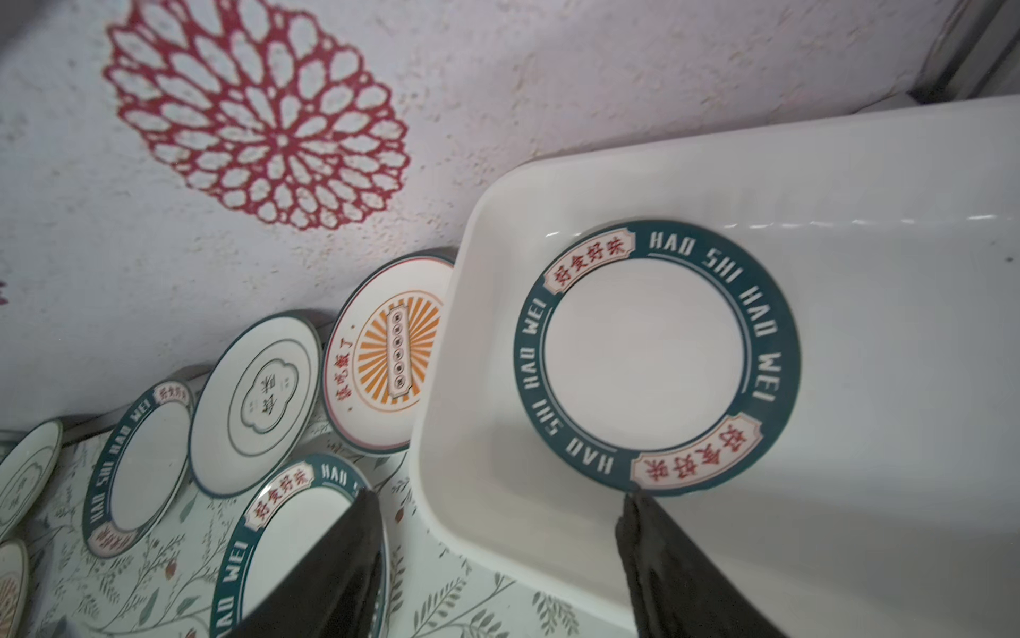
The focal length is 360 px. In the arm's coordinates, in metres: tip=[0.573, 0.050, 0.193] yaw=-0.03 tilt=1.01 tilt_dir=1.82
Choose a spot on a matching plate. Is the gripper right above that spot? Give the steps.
Matching plate: pixel (656, 346)
Where the gripper would land: (604, 511)
Error right in the image ~ 0.050 m
Error up in the image ~ 0.096 m
Image right, in the arm's axes = (cos(yaw), sin(yaw)) = (cos(-0.03), sin(-0.03)) = (1.000, -0.030)
Image up, in the arm's axes = (-sin(yaw), cos(yaw)) = (0.030, 1.000)
Move = error right * image right + error up * image up = 0.050 * (1.000, -0.030) + 0.096 * (0.030, 1.000) = (0.053, 0.095) m
Goal = tip + move = (0.573, 0.050) + (0.053, 0.095) = (0.626, 0.145) m
Length of the move = sqrt(0.053**2 + 0.095**2) = 0.109 m
Lined up (within 0.02 m)? 0.109 >= 0.02, so no
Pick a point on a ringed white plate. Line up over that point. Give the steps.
Ringed white plate: pixel (256, 402)
Where the gripper would land: (604, 511)
Error right in the image ~ -0.359 m
Error up in the image ~ 0.100 m
Image right, in the arm's axes = (cos(yaw), sin(yaw)) = (cos(-0.03), sin(-0.03)) = (1.000, -0.030)
Image up, in the arm's axes = (-sin(yaw), cos(yaw)) = (0.030, 1.000)
Move = error right * image right + error up * image up = -0.359 * (1.000, -0.030) + 0.100 * (0.030, 1.000) = (-0.356, 0.111) m
Goal = tip + move = (0.573, 0.050) + (-0.356, 0.111) = (0.217, 0.161) m
Length of the move = sqrt((-0.356)**2 + 0.111**2) = 0.373 m
Lined up to begin with (within 0.02 m)? 0.373 >= 0.02, so no
